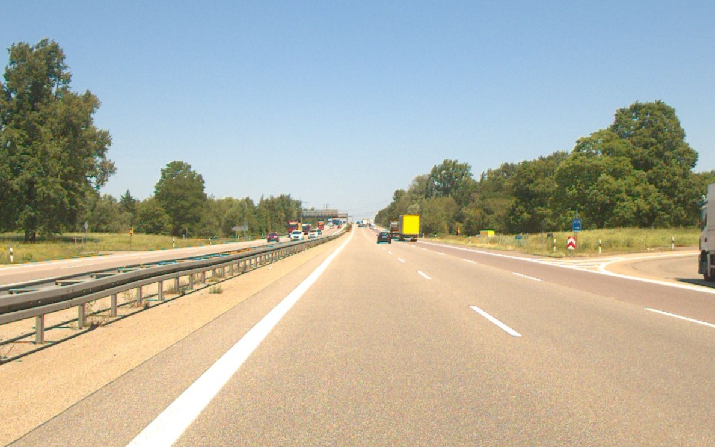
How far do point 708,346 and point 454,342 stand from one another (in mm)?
3603

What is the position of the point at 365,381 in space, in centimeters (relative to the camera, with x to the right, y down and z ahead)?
(8, 157, 1018)

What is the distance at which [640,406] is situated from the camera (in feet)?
28.7

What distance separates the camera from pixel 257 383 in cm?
992

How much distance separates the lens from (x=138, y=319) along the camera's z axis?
56.2ft

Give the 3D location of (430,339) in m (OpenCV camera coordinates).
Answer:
(1.08, 1.61, 14.22)

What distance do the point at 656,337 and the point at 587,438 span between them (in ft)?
26.2

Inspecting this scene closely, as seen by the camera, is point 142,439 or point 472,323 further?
point 472,323

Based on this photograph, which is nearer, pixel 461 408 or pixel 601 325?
pixel 461 408

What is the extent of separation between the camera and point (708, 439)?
7354mm

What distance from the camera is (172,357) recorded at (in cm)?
1190

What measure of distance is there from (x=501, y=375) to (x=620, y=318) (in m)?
8.35

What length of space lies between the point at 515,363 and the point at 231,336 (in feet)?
15.1

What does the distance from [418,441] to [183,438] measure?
5.75 feet

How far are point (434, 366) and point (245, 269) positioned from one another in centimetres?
2455

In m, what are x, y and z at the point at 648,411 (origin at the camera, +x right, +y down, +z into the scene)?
(2.58, 1.59, 8.54)

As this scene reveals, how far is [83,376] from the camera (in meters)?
10.3

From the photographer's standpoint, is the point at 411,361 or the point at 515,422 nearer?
the point at 515,422

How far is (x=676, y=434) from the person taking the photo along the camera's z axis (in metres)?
7.50

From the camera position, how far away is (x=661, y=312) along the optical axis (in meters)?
19.6

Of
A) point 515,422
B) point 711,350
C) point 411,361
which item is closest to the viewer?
point 515,422

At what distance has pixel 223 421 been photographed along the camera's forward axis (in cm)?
796

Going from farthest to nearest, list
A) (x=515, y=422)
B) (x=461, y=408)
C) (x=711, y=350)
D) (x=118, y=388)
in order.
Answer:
(x=711, y=350) > (x=118, y=388) > (x=461, y=408) > (x=515, y=422)
